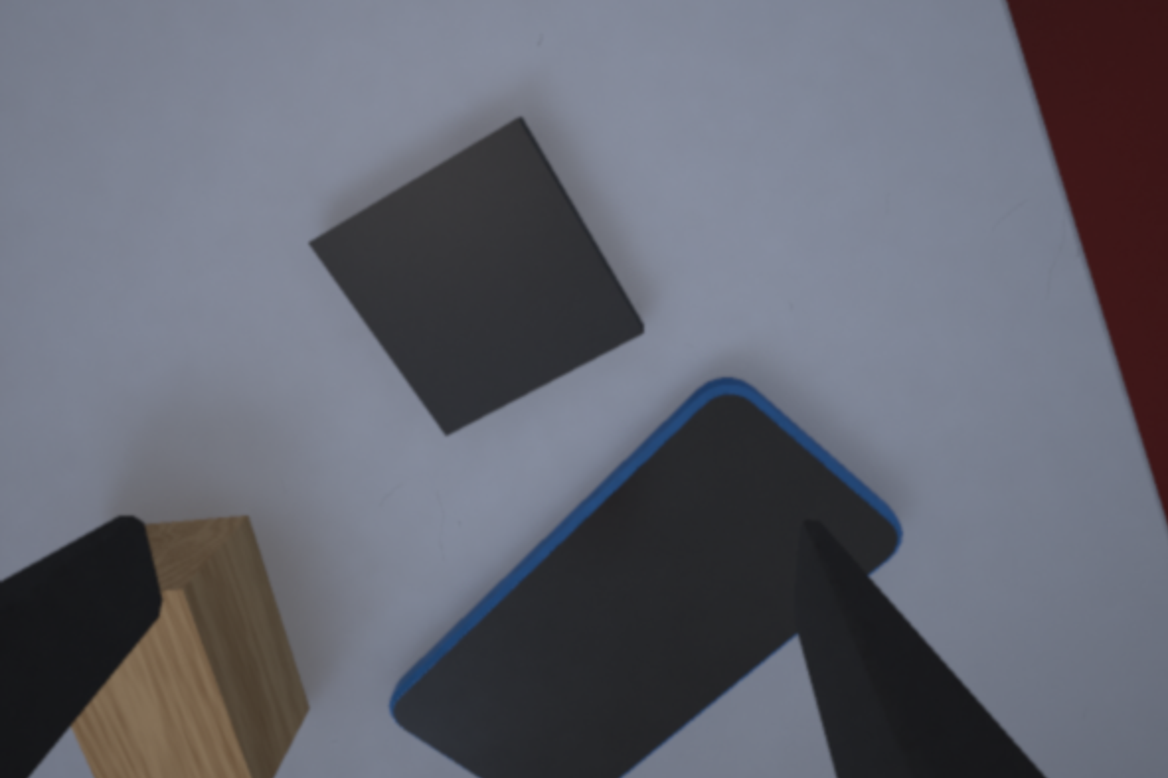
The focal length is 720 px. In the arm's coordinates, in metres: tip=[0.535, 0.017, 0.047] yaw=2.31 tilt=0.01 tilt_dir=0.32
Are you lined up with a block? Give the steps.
Block: pixel (200, 674)
Going straight down, the gripper lands at: (544, 358)
Offset right in the picture ~ -0.091 m
Offset up in the picture ~ -0.081 m
Picture right, in the arm's axes = (cos(yaw), sin(yaw)) = (cos(2.31), sin(2.31)) = (-0.674, 0.739)
Picture up, in the arm's axes = (-sin(yaw), cos(yaw)) = (-0.739, -0.674)
Move = offset right * picture right + offset up * picture up = -0.091 * (-0.674, 0.739) + (-0.081) * (-0.739, -0.674) = (0.121, -0.013) m
Target = tip + move = (0.535, 0.017) + (0.121, -0.013) = (0.656, 0.004) m
Distance to move = sqrt(0.121**2 + (-0.013)**2) = 0.122 m
Lined up (within 0.02 m)? 0.122 >= 0.02, so no
